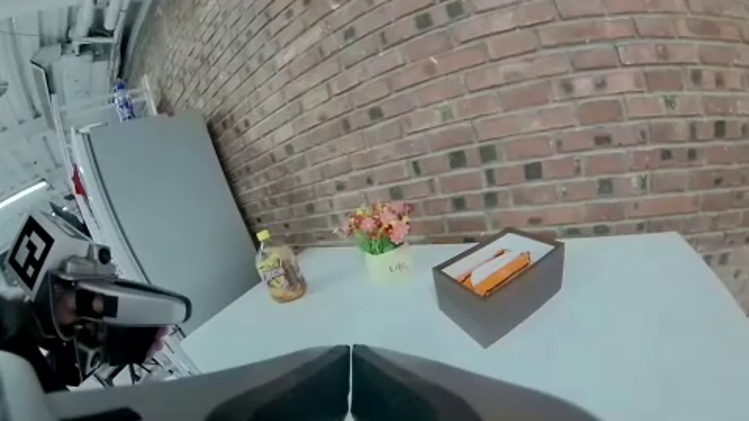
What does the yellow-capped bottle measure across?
10.4 centimeters.
